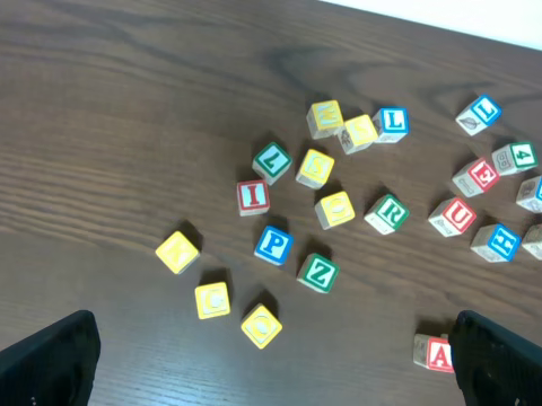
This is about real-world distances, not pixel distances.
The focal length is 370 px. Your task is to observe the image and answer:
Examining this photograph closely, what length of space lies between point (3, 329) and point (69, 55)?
0.299 meters

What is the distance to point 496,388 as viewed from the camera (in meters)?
0.075

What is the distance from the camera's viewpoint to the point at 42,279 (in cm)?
36.2

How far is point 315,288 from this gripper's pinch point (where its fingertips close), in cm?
27.7

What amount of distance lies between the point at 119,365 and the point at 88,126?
0.826ft

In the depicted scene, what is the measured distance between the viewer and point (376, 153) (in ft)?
1.412

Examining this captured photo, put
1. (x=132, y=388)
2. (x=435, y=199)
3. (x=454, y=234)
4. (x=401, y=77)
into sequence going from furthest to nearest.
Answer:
(x=401, y=77), (x=435, y=199), (x=454, y=234), (x=132, y=388)

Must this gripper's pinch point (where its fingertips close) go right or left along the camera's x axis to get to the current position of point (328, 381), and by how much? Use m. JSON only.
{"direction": "right", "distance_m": 0.059}

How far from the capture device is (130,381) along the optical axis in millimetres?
352

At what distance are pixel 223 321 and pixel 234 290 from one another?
3.3cm

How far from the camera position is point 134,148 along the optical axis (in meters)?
0.401

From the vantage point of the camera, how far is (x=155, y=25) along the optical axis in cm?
43.5

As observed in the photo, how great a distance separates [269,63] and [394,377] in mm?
378

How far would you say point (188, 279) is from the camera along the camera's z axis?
0.378 metres

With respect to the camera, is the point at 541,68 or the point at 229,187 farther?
the point at 541,68

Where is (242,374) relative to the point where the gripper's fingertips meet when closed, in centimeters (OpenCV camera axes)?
(-2.8, 13.8, 26.9)

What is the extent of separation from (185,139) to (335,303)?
0.243 m

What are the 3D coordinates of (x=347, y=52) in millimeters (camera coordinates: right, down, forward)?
(95, -188, 455)

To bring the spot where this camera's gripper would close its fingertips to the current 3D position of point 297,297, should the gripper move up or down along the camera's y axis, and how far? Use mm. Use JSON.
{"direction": "down", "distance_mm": 65}

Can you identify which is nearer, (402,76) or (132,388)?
(132,388)

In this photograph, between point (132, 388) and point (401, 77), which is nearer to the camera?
point (132, 388)

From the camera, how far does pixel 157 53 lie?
0.428 m

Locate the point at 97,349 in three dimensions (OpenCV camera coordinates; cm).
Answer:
(-4.6, 3.9, 9.7)

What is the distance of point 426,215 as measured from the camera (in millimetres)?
421

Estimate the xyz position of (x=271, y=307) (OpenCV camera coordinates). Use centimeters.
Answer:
(0.0, 10.8, 38.1)

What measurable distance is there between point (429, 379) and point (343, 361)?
9.5 centimetres

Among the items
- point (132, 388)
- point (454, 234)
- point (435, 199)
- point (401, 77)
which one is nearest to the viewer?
point (132, 388)
